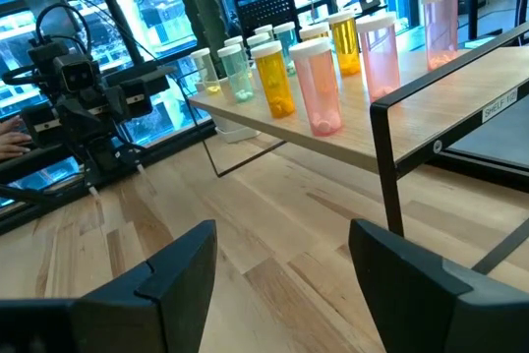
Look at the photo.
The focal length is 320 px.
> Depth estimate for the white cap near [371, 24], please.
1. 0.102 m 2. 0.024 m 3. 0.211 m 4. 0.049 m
3
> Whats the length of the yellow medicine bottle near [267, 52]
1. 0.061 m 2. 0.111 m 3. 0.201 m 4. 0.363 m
1
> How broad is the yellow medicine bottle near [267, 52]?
0.021 m
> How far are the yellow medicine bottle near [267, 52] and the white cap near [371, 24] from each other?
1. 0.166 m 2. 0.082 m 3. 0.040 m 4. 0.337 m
2
